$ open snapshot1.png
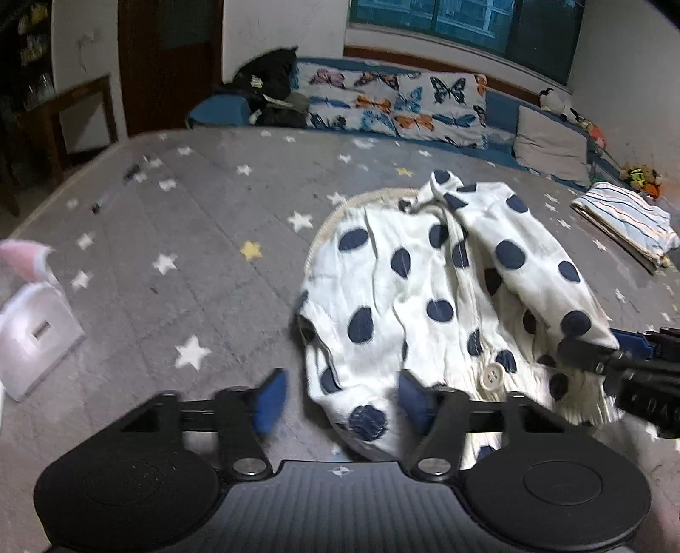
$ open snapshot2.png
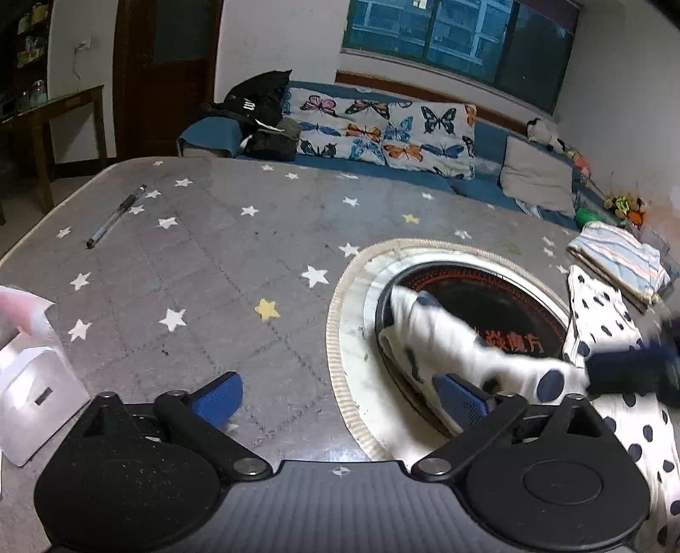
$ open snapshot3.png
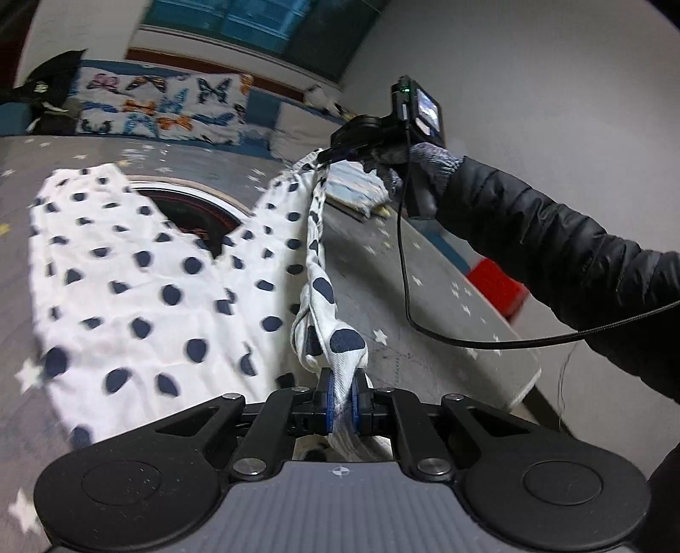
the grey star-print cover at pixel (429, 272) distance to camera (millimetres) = 604
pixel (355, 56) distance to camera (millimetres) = 2573
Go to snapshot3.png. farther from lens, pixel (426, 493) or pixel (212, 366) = pixel (212, 366)
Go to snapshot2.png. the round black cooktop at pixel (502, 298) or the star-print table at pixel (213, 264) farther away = round black cooktop
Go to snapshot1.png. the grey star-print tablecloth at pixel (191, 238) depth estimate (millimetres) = 263
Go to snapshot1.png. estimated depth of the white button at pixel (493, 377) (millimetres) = 170
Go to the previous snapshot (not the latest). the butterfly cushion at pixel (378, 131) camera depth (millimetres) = 1621
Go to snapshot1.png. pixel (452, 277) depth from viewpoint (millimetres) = 215
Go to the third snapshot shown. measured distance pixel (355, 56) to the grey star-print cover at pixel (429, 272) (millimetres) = 3138
